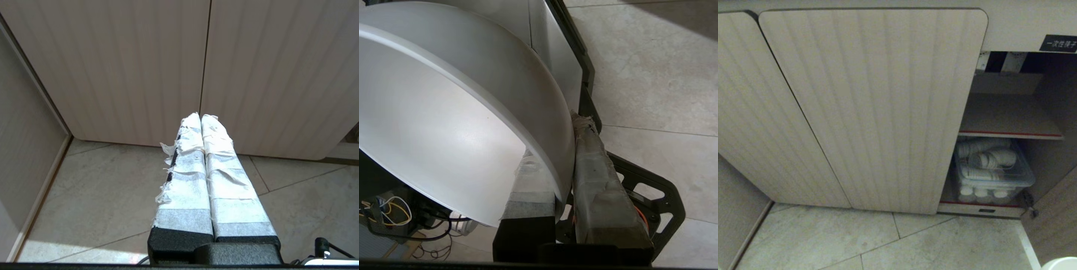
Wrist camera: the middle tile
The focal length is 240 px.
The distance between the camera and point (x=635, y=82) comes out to 64.1 cm.
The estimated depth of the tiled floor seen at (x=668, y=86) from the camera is 61.6 cm.
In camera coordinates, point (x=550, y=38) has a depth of 42.3 cm.
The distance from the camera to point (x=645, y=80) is 63.0 cm.
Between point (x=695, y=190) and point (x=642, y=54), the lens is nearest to point (x=642, y=54).
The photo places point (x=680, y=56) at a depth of 56.9 cm.
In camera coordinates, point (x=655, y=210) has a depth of 27.4 cm.
